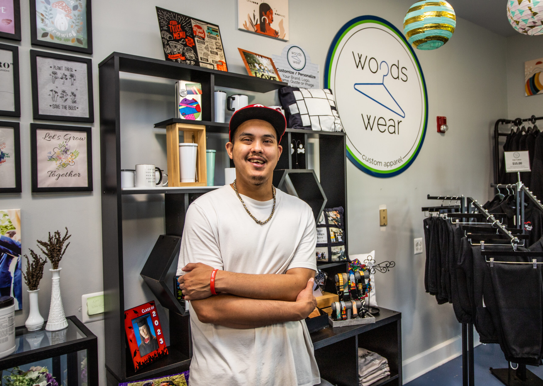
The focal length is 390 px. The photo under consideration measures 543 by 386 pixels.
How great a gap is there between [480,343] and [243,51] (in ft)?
11.4

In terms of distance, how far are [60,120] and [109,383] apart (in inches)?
44.2

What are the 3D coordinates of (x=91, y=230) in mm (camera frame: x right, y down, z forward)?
(-775, 161, 1690)

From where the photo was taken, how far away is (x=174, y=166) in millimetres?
1683

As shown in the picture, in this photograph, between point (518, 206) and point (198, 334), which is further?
point (518, 206)

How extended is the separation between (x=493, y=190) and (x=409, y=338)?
6.31 ft

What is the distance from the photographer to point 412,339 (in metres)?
3.11

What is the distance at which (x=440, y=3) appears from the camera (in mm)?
1893

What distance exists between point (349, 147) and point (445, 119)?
129 centimetres

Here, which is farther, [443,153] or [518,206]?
[443,153]

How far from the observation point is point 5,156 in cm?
150

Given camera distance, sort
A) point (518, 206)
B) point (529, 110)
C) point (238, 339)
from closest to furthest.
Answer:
point (238, 339) < point (518, 206) < point (529, 110)

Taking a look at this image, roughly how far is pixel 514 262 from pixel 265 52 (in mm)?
1798

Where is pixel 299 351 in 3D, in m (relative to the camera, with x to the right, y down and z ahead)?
(0.10, 0.55, 1.37)

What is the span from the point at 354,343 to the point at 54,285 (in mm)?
1417

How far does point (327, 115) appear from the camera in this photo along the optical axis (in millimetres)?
2162

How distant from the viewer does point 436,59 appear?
3404 mm

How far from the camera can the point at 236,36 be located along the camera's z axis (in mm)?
2156

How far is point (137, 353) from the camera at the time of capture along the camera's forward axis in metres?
1.60

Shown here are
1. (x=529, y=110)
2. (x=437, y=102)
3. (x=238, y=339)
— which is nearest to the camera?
(x=238, y=339)

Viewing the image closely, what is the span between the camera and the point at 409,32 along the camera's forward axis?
1.97m

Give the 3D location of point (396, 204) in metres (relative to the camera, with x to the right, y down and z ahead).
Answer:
(0.97, 0.09, 3.05)

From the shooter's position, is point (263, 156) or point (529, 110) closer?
point (263, 156)
